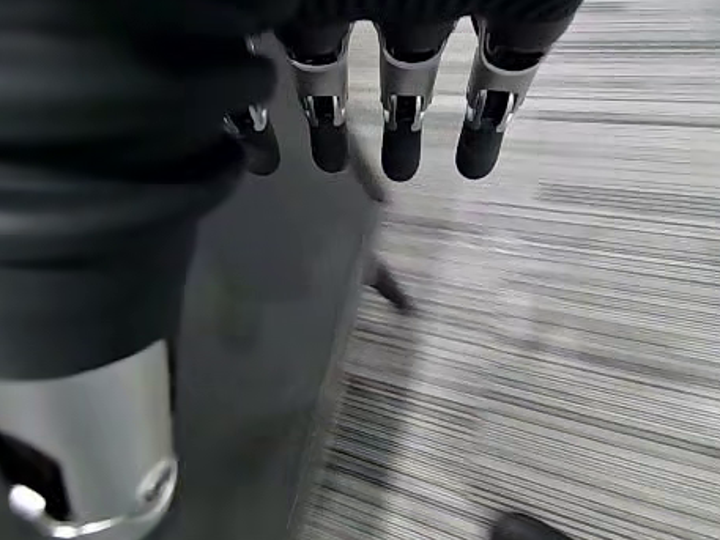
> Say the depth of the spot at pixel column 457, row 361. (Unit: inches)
The depth is 24.1 inches.
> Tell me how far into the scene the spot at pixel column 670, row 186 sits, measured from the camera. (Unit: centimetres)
Roughly 60.5 centimetres.
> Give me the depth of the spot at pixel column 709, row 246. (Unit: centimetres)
56.4 centimetres from the camera.
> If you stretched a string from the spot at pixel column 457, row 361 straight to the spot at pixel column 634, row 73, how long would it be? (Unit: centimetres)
It's about 45.8 centimetres.
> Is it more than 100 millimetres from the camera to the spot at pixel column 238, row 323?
yep
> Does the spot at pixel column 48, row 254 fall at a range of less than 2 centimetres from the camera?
nope
